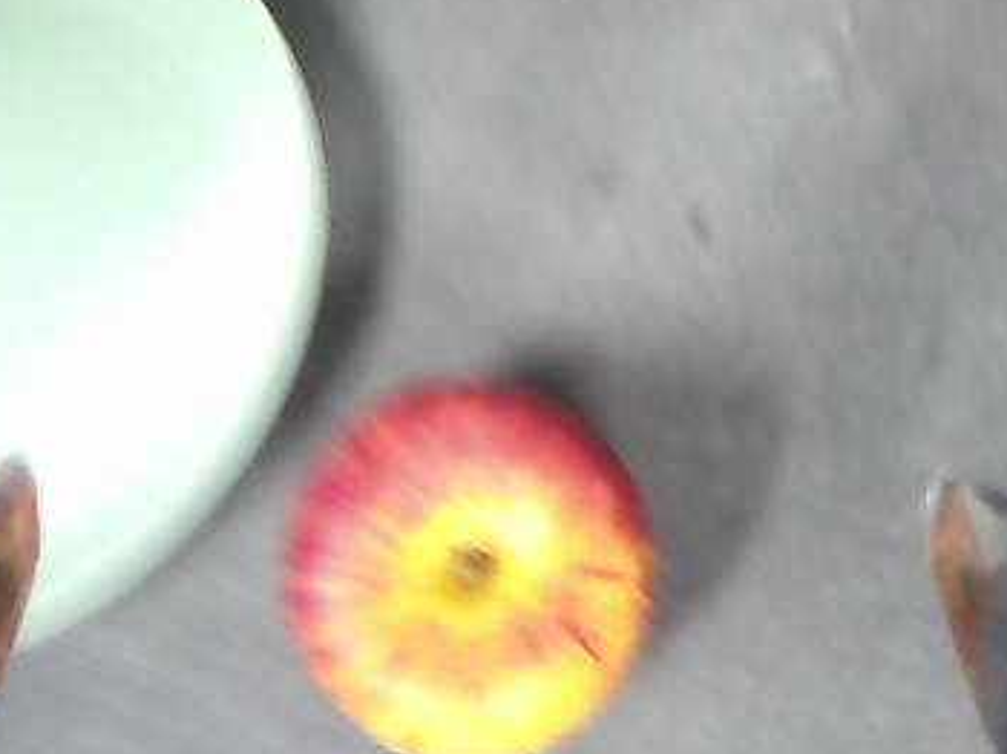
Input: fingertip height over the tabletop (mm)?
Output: 157
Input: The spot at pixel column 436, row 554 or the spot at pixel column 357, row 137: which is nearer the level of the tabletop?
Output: spot at pixel column 357, row 137
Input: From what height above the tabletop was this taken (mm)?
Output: 291
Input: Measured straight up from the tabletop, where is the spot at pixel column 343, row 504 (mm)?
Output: 61
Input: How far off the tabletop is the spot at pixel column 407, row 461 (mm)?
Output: 61
